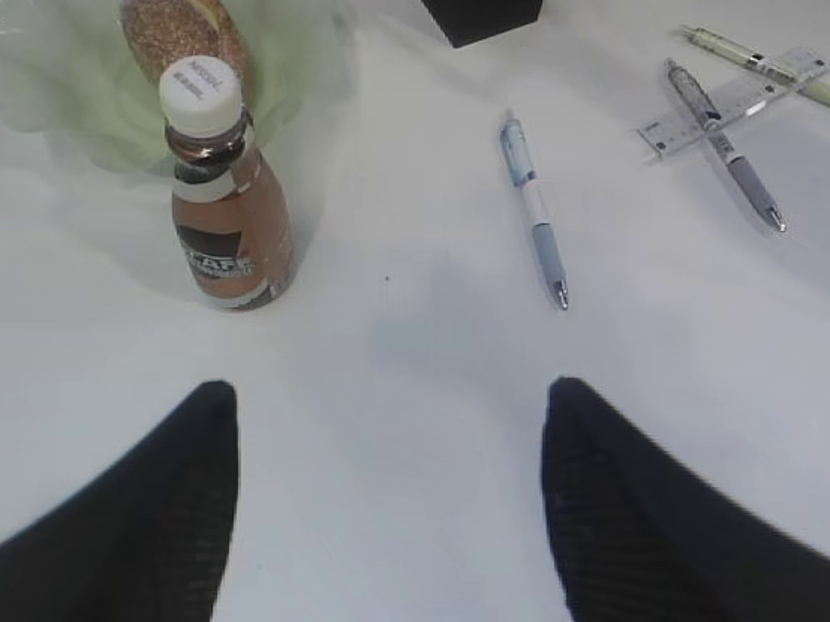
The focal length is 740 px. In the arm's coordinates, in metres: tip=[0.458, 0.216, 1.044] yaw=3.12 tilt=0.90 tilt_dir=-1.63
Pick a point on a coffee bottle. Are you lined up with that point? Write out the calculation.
Coffee bottle: at (226, 200)
Where the gripper would land, going straight down: (352, 590)
Gap right in the picture ≈ -0.065 m
Gap up in the picture ≈ 0.152 m
Picture right, in the arm's axes = (cos(yaw), sin(yaw)) = (cos(3.12), sin(3.12)) = (-1.000, 0.022)
Picture up, in the arm's axes = (-sin(yaw), cos(yaw)) = (-0.022, -1.000)
Move = gap right × picture right + gap up × picture up = -0.065 × (-1.000, 0.022) + 0.152 × (-0.022, -1.000) = (0.062, -0.153) m
Goal = tip + move = (0.458, 0.216) + (0.062, -0.153) = (0.520, 0.063) m
Length of the move = √(0.062² + (-0.153)²) = 0.165 m
Lined up (within 0.02 m)? 0.165 ≥ 0.02, so no
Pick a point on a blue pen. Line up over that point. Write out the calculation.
Blue pen: at (534, 206)
Where the gripper would land, going straight down: (352, 590)
Gap right in the picture ≈ 0.106 m
Gap up in the picture ≈ 0.217 m
Picture right, in the arm's axes = (cos(yaw), sin(yaw)) = (cos(3.12), sin(3.12)) = (-1.000, 0.022)
Picture up, in the arm's axes = (-sin(yaw), cos(yaw)) = (-0.022, -1.000)
Move = gap right × picture right + gap up × picture up = 0.106 × (-1.000, 0.022) + 0.217 × (-0.022, -1.000) = (-0.111, -0.215) m
Goal = tip + move = (0.458, 0.216) + (-0.111, -0.215) = (0.347, 0.001) m
Length of the move = √((-0.111)² + (-0.215)²) = 0.242 m
Lined up to begin with (within 0.02 m)? 0.242 ≥ 0.02, so no
